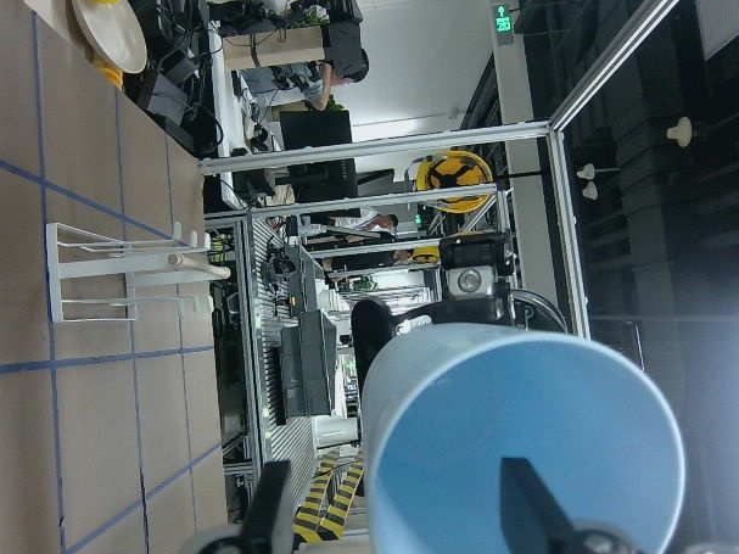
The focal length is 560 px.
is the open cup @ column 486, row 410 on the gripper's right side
yes
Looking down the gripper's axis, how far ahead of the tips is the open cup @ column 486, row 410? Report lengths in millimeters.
65
